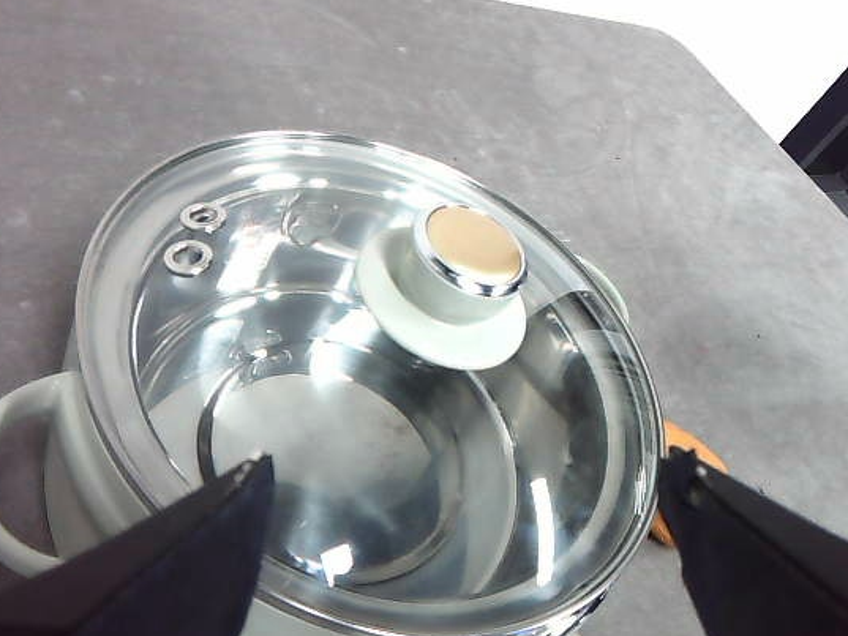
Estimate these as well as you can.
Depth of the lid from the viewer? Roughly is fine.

Roughly 0.38 m

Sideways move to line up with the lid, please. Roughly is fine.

Left: 0.05 m

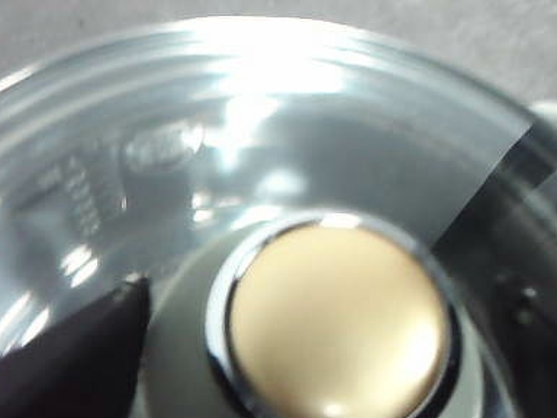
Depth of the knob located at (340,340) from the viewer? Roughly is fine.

Roughly 0.11 m

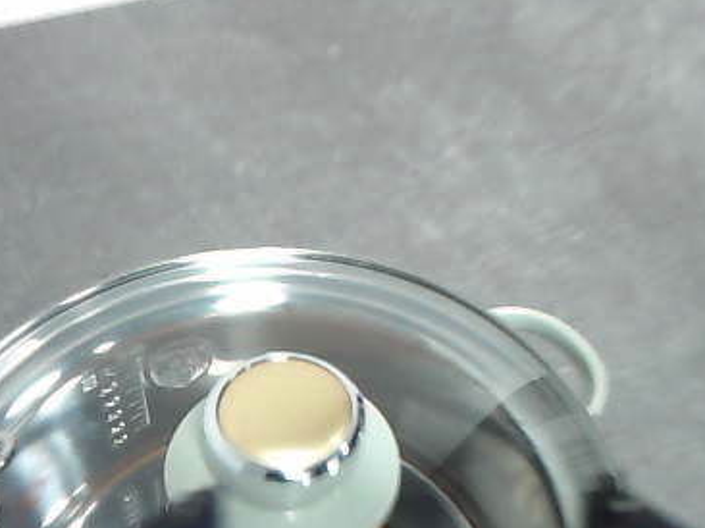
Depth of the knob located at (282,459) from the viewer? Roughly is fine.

Roughly 0.24 m

